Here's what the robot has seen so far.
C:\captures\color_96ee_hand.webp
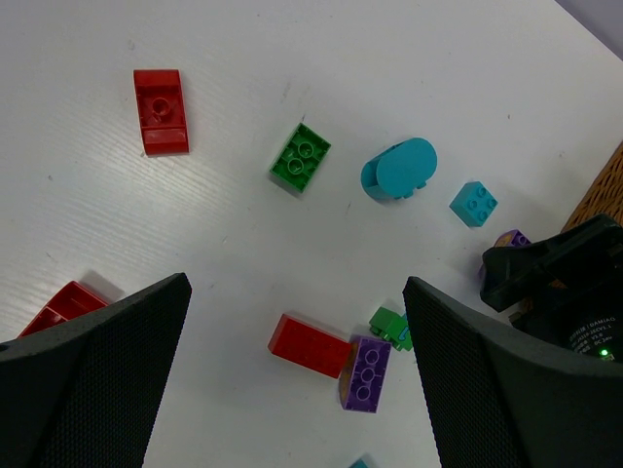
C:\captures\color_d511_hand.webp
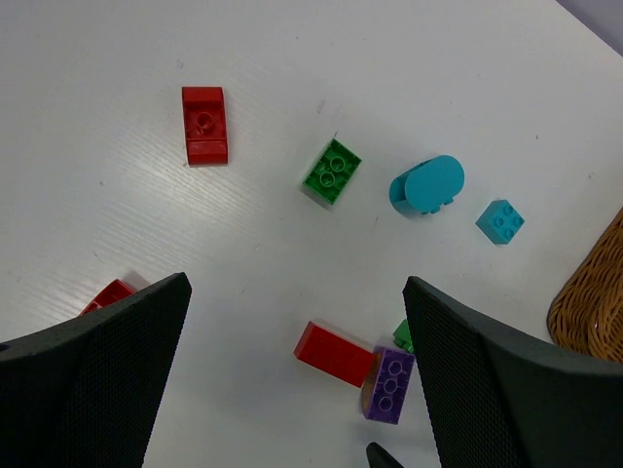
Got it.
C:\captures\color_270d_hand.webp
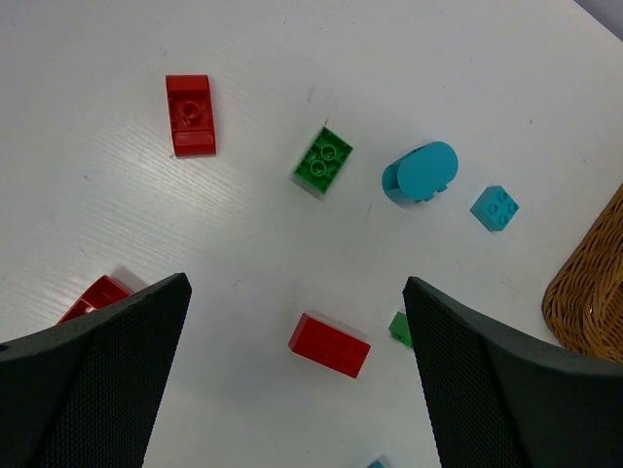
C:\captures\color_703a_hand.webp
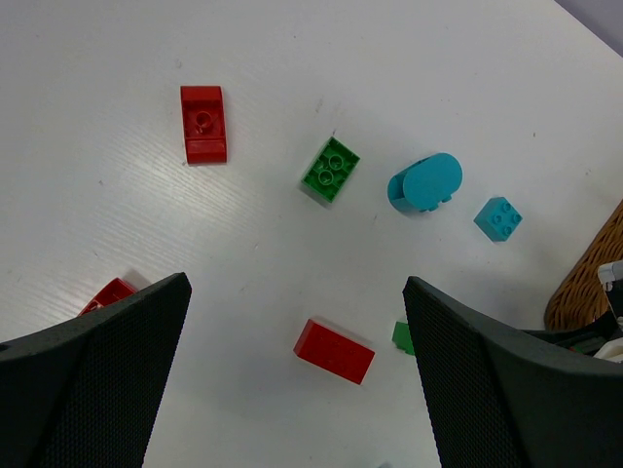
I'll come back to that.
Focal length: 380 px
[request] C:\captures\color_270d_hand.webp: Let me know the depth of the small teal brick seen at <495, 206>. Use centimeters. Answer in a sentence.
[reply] As far as I can tell, the small teal brick seen at <495, 206> is 35.7 centimeters from the camera.
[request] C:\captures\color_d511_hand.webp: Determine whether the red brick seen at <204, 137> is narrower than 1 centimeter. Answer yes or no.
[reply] no
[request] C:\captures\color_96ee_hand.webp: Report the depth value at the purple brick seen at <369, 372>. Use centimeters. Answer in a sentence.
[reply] As far as I can tell, the purple brick seen at <369, 372> is 33.0 centimeters from the camera.
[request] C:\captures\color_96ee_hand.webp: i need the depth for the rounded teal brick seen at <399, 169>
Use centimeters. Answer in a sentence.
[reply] The rounded teal brick seen at <399, 169> has a depth from the camera of 31.8 centimeters.
